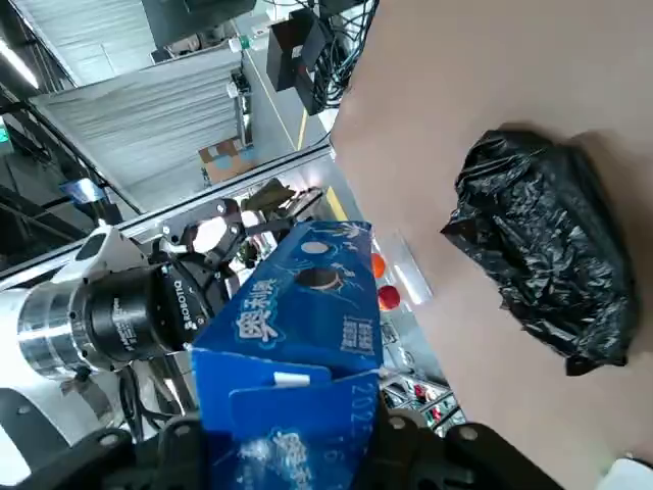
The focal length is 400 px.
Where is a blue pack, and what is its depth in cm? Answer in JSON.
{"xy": [287, 361], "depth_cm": 10.0}
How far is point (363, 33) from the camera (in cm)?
87.4
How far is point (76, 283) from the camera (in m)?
0.29
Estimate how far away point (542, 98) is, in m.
0.53
